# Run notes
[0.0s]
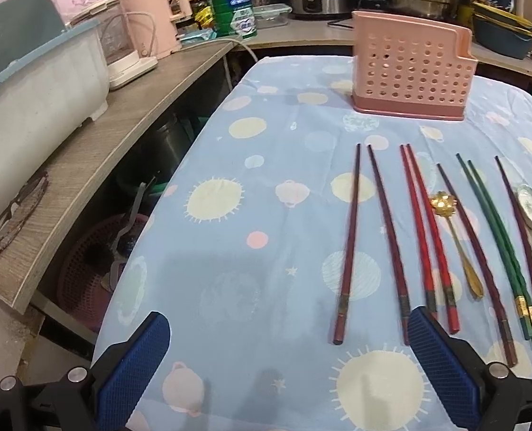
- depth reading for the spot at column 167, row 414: 17 cm
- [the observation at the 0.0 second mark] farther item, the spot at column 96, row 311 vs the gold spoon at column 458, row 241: the spot at column 96, row 311
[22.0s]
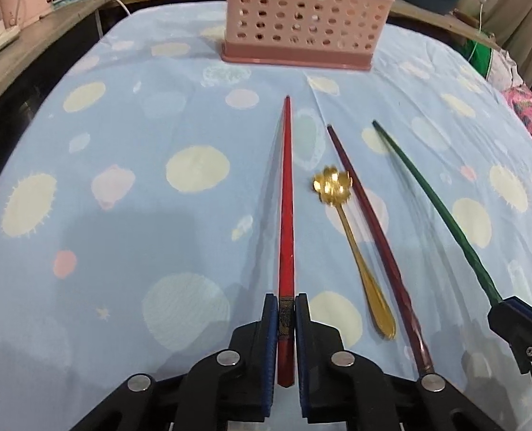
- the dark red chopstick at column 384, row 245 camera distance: 18 cm
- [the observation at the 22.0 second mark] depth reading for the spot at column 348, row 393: 6 cm
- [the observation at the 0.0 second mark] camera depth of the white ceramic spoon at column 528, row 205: 23 cm
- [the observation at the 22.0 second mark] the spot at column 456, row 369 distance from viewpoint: 13 cm
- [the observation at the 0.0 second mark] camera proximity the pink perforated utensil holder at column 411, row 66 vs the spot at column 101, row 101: the pink perforated utensil holder at column 411, row 66
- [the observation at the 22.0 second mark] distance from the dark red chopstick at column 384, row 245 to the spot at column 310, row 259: 5 cm
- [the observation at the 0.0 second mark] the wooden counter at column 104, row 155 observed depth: 33 cm
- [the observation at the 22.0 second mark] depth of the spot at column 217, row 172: 20 cm
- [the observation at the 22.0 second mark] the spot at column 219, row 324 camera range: 15 cm
